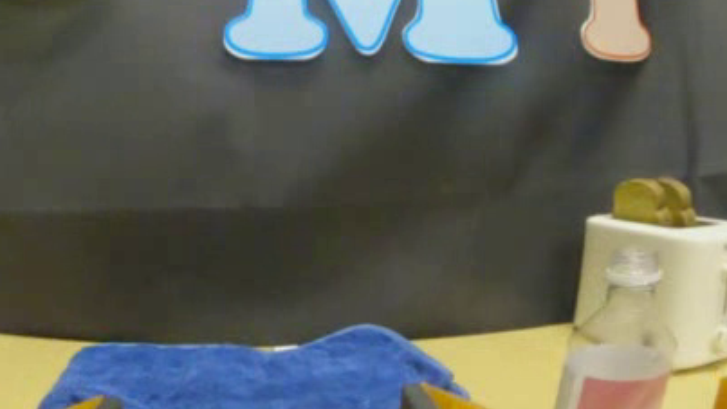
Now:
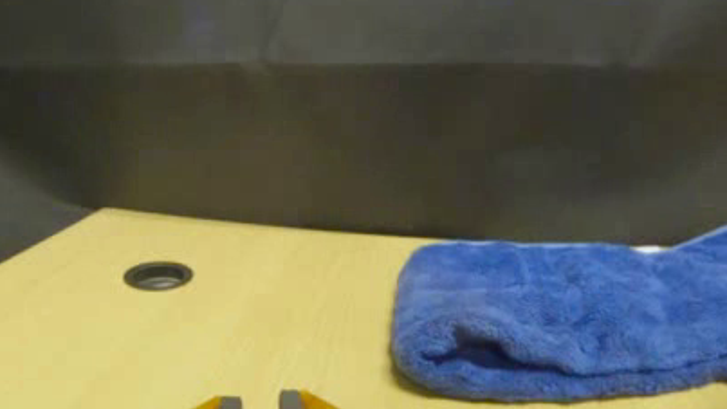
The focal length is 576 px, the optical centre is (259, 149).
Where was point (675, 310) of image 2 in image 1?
[260, 391]
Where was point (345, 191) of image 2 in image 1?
[39, 307]
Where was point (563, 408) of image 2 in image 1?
out of view
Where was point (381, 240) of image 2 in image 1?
[64, 343]
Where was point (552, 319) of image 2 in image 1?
[154, 395]
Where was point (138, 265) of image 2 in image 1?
out of view
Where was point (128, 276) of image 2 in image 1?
out of view
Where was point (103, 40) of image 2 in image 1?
out of view
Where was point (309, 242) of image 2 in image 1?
[12, 346]
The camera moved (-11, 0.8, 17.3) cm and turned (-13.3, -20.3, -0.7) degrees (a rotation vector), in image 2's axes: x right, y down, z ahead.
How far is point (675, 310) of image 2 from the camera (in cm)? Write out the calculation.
Same point in image 1: (260, 391)
Lens distortion: too large to triangulate
Depth by eye: about 30.6 cm
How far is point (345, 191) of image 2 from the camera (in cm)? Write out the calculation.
Same point in image 1: (39, 307)
Lens distortion: too large to triangulate
Depth by eye: about 58.0 cm
